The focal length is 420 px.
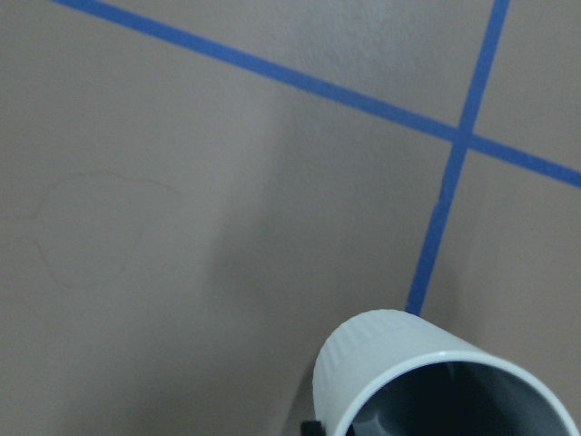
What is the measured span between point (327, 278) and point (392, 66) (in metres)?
0.141

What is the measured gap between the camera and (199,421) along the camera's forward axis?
241 millimetres

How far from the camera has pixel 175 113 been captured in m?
0.258

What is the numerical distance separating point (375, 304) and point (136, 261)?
0.474 ft

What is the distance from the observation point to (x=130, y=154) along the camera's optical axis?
0.832 feet

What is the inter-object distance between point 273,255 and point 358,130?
0.310ft

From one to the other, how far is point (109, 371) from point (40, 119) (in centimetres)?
15.5

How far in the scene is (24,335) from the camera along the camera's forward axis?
0.240 meters

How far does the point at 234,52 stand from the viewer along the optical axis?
264 millimetres

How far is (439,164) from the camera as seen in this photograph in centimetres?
26.5

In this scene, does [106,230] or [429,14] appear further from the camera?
[429,14]

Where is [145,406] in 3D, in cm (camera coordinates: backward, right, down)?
(-24.0, -8.3, 10.9)

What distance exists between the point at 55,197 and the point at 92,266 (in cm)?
4.7

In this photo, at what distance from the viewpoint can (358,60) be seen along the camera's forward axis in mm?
268

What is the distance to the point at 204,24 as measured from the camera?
26.5cm

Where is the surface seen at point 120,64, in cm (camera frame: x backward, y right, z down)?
(-25.8, -10.6, -9.3)

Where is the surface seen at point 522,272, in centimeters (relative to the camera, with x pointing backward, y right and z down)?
(-26.1, 14.4, 3.5)

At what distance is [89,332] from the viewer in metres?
0.242

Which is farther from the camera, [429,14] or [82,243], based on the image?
[429,14]

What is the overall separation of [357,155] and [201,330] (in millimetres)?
141
